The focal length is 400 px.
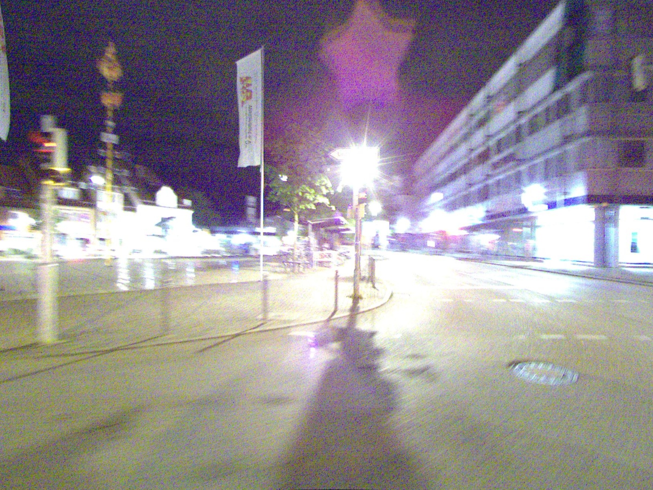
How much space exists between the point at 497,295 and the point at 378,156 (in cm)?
477

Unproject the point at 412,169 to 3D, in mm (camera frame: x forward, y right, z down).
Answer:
(76217, 16356, -13803)

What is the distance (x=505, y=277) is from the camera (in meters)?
15.3

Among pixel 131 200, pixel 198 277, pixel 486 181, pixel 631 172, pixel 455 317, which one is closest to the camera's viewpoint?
pixel 455 317

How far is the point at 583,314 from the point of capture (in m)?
8.06

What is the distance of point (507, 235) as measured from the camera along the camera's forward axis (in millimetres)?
36786

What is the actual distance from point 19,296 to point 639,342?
502 inches

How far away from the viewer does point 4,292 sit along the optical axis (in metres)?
10.5

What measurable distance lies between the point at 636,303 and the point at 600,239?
16.1 metres

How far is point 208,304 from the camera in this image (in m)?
8.94

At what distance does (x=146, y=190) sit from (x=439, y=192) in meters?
44.3

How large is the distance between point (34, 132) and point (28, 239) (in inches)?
2103

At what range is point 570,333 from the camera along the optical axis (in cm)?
648

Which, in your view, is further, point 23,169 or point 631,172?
point 23,169

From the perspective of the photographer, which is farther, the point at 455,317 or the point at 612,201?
the point at 612,201

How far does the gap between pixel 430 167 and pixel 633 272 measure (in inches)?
1833

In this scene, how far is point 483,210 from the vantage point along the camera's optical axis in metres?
37.1

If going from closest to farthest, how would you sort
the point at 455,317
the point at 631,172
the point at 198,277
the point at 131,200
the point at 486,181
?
1. the point at 455,317
2. the point at 198,277
3. the point at 631,172
4. the point at 486,181
5. the point at 131,200

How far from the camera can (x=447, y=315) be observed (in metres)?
8.18

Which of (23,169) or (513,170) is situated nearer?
(513,170)

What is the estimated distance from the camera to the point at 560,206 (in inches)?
1060

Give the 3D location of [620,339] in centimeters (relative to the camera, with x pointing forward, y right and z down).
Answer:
(607, 453, 141)

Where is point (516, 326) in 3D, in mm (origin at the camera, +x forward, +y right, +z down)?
(7038, 3367, 1394)
